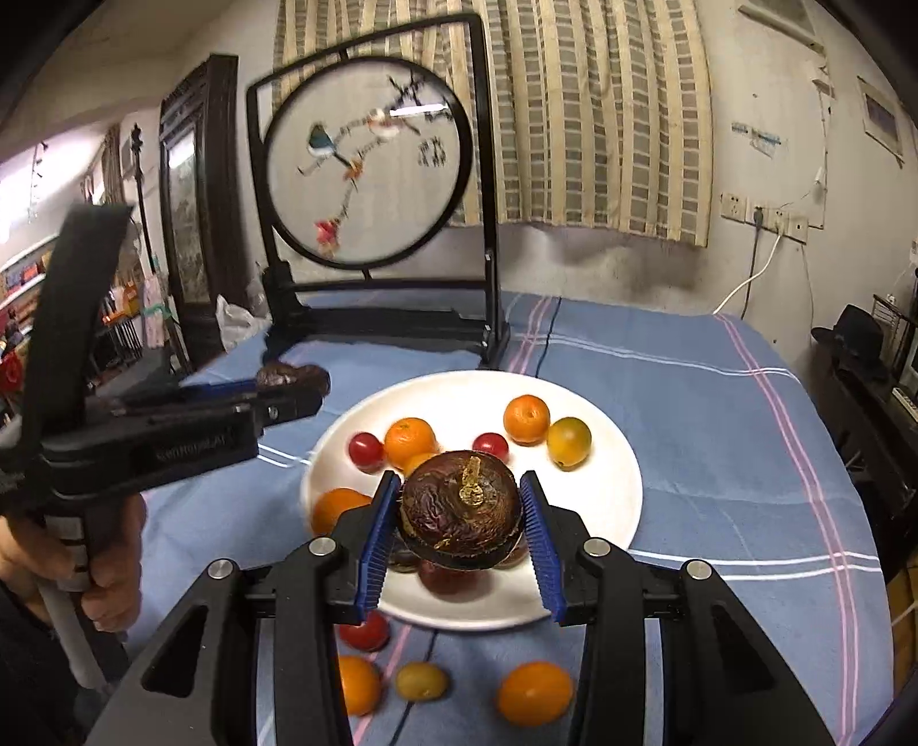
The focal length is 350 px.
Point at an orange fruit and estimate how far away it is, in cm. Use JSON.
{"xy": [527, 418], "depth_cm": 29.9}
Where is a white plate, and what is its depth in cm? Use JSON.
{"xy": [463, 405], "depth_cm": 35.3}
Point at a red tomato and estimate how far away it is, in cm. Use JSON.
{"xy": [371, 636], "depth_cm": 16.3}
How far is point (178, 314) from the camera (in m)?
1.45
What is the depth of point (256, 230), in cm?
130.7
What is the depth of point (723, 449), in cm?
27.9
